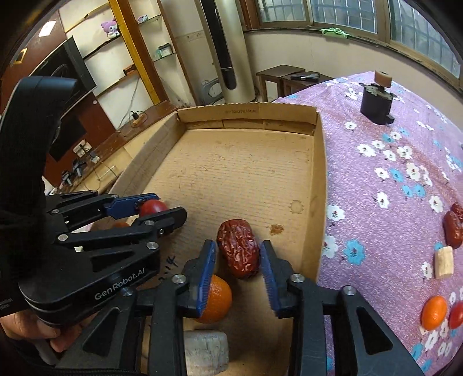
Operator: camera to the wrinkled red date near (237, 242) distance pls
Robot: It's 11.9 cm away.
Operator: Depth estimate for the tower fan, please.
Robot: Approximately 121.6 cm.
Operator: How much is the width of the wrinkled red date near (237, 242)?
Robot: The wrinkled red date near (237, 242): about 2.5 cm.
